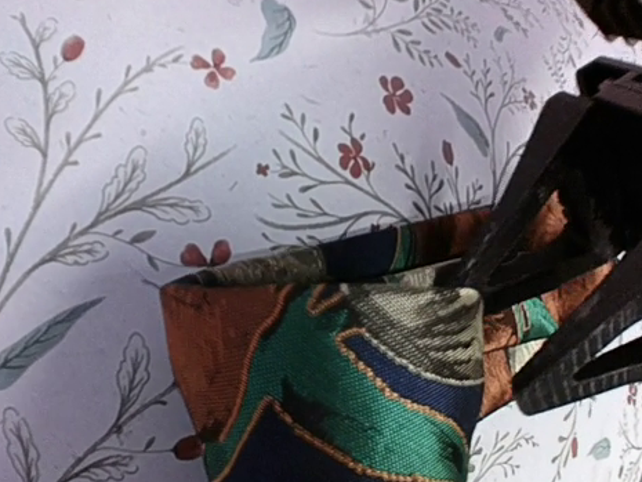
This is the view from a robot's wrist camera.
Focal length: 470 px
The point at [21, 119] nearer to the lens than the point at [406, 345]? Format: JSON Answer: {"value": false}
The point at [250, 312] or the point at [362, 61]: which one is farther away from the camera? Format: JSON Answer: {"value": "point at [362, 61]"}
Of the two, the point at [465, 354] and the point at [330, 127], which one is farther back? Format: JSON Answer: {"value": "point at [330, 127]"}
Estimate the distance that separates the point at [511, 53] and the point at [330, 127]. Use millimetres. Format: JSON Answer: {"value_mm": 144}
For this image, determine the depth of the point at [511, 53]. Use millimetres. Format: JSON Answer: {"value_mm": 222}
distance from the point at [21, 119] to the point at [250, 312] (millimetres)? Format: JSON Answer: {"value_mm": 74}
